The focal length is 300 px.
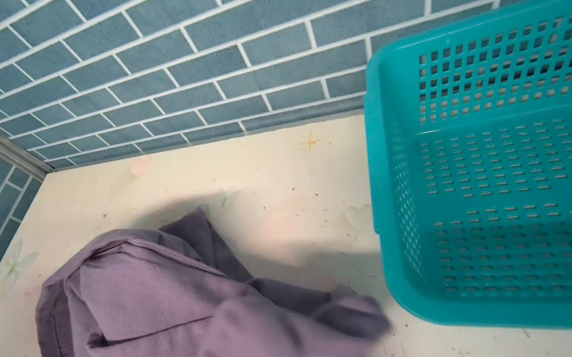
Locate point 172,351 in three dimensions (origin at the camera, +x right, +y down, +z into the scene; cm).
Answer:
(-11.0, 15.7, 26.6)

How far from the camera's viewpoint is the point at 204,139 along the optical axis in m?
0.575

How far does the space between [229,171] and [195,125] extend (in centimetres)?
13.2

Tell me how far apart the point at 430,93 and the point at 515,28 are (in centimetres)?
8.1

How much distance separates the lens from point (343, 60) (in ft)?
1.368

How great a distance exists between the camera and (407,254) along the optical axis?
23.7 cm

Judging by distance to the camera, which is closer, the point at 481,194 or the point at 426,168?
the point at 481,194

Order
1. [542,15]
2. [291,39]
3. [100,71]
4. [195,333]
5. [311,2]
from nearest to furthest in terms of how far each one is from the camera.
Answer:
[195,333] < [542,15] < [311,2] < [291,39] < [100,71]

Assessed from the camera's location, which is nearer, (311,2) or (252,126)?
(311,2)

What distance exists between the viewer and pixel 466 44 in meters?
0.322

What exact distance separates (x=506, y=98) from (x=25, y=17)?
624 mm

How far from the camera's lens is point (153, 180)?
0.530m

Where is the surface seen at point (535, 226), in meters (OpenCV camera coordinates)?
(0.229, 0.043, 0.300)

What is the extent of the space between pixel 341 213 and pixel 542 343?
0.203m

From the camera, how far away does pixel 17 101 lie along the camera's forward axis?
0.539m

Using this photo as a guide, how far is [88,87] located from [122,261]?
1.177 ft

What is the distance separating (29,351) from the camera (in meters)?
0.412

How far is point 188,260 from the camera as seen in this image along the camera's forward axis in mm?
294

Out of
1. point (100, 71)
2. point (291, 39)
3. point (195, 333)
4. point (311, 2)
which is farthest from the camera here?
point (100, 71)

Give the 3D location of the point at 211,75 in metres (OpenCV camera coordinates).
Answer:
(-0.113, -0.142, 0.454)

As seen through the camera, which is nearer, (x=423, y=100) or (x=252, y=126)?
(x=423, y=100)

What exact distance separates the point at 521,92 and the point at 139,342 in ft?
1.523

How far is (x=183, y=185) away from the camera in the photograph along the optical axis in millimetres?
496
